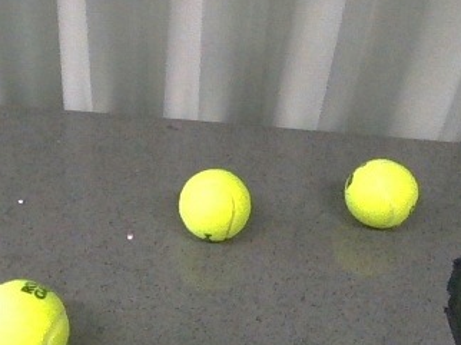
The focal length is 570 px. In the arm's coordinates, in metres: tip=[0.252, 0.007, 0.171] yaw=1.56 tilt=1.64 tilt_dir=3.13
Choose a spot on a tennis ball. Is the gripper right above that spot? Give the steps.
Tennis ball: at (23, 335)
Where the gripper would land: below the image
Error right in the image ≈ -0.092 m
Error up in the image ≈ 0.204 m
Image right, in the arm's axes = (cos(yaw), sin(yaw)) = (cos(1.56), sin(1.56)) = (0.011, 1.000)
Image up, in the arm's axes = (-sin(yaw), cos(yaw)) = (-1.000, 0.011)
Move = error right × image right + error up × image up = -0.092 × (0.011, 1.000) + 0.204 × (-1.000, 0.011) = (-0.205, -0.090) m
New position = tip + move = (0.252, 0.007) + (-0.205, -0.090) = (0.047, -0.083) m
Length of the move = √((-0.205)² + (-0.090)²) = 0.224 m
Lined up (within 0.02 m)? 0.224 ≥ 0.02, so no
